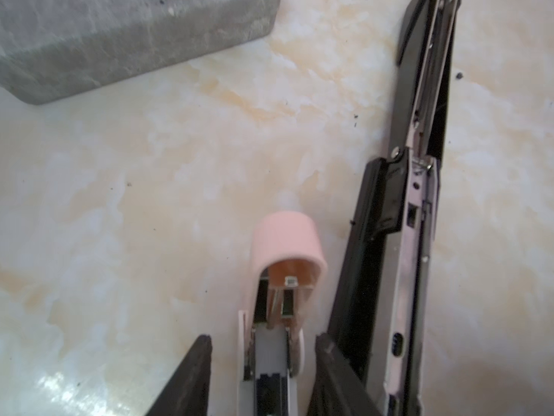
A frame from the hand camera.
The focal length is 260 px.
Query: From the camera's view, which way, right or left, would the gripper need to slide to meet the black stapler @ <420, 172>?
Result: right
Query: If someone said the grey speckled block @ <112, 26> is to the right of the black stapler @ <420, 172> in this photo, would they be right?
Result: no
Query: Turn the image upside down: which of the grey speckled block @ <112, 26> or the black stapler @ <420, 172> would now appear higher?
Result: the black stapler
